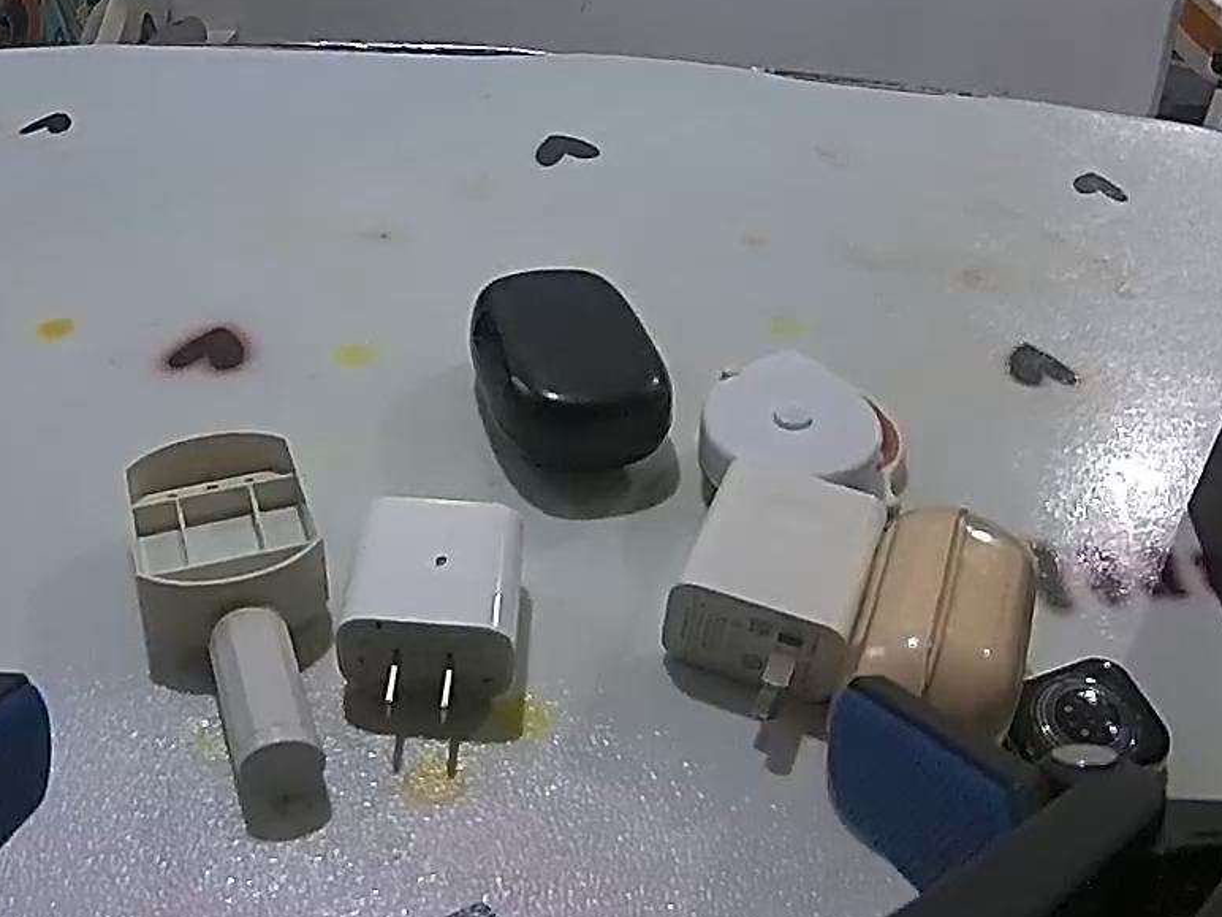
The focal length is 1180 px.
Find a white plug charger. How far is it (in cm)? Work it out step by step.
Location: (428, 629)
Edge pixels: (338, 628), (518, 639)
Size in pixels = sqrt((518 - 338)^2 + (639 - 628)^2) = 180 px
True size: about 4.1 cm
Distance = focal length * true size / size in pixels = 1180 * 4.1 / 180 = 26.9 cm
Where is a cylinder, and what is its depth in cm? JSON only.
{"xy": [269, 730], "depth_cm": 24.5}
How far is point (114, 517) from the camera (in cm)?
32.9
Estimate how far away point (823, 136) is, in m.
0.521
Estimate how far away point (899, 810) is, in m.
0.123
